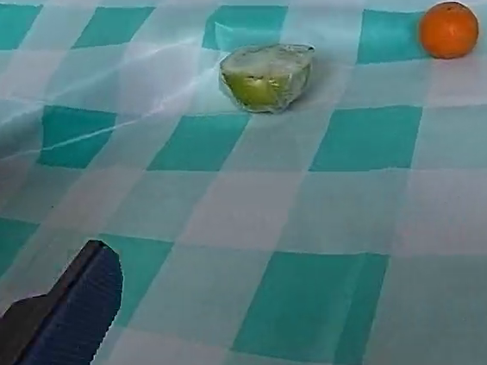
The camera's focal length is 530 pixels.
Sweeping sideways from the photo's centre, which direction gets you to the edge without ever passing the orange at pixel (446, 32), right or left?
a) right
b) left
b)
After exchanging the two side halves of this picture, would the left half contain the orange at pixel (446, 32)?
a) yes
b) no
a)
